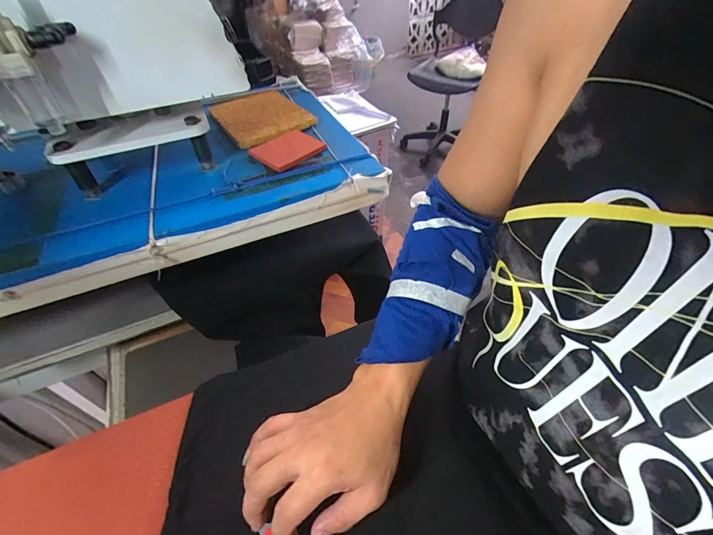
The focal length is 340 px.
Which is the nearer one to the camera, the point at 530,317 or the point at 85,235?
the point at 530,317

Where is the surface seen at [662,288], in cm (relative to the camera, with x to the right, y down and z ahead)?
(14.6, 1.0, 16.4)

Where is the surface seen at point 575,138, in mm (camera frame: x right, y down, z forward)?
(113, -67, 178)

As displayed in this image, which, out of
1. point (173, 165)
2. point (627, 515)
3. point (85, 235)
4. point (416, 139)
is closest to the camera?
point (627, 515)

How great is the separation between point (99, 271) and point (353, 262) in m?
0.349

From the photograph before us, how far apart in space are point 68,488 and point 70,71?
0.424 m

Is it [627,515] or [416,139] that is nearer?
[627,515]

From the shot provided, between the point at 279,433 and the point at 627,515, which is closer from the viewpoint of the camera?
the point at 627,515

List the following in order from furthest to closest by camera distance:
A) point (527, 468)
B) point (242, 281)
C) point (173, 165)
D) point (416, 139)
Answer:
point (416, 139), point (242, 281), point (173, 165), point (527, 468)

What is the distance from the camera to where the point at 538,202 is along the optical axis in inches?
8.20

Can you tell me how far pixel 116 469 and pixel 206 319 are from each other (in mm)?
212

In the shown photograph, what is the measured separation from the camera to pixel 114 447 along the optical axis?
1.165 ft

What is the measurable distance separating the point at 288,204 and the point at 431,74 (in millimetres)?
2201

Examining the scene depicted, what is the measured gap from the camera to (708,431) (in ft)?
0.500

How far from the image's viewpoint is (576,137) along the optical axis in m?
0.178

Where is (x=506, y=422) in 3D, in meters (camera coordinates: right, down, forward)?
(0.129, 0.134, 0.297)

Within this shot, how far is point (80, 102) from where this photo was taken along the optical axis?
38.9 cm

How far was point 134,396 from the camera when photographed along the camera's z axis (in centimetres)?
49.1

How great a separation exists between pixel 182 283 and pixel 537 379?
0.458m

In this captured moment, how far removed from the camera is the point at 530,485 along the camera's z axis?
29.1 centimetres

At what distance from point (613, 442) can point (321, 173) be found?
0.415 meters

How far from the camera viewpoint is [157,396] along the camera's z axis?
488 millimetres

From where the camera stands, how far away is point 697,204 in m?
0.140
